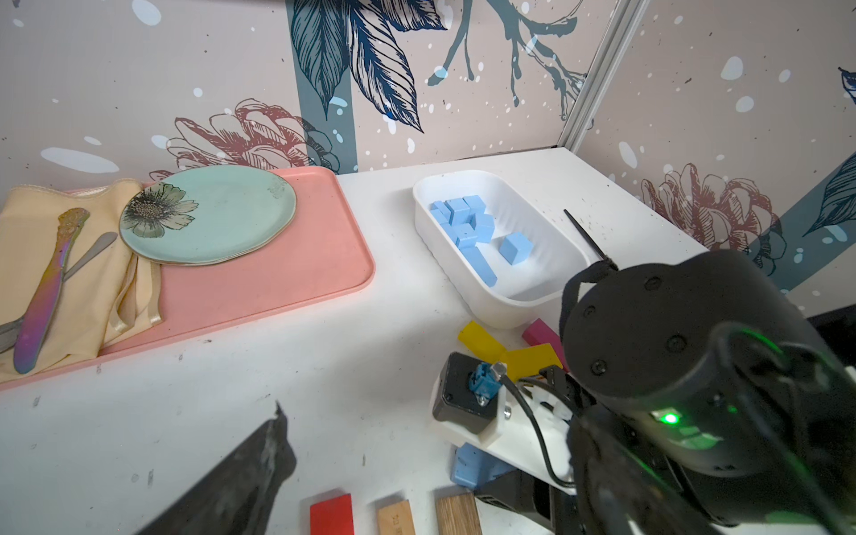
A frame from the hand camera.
<question>I need to line up with the pink tray at (x=316, y=262). How far sideways? (in millimeters)</question>
<answer>For the pink tray at (x=316, y=262): 141 mm left.</answer>
<question>sideways offset the blue cube at (x=515, y=248) vs gripper
(in millimeters)</question>
<answer>Should be 128 mm right.</answer>
<question>Would the hand remain short of the white tray at (x=551, y=262) following a 100 mm forward move along its axis? Return a boolean.</question>
<answer>True</answer>
<question>Say whether the arm needs to shift left or right to align with the light blue block at (x=483, y=220).</question>
<answer>The answer is right.</answer>
<question>Do we move right or left to line up with the white tray at (x=551, y=262)?</question>
<answer>It's right for the white tray at (x=551, y=262).</answer>
<question>What's the range from the camera to the blue cube at (x=515, y=248)? (in millimeters)</question>
<answer>Approximately 430 mm.</answer>
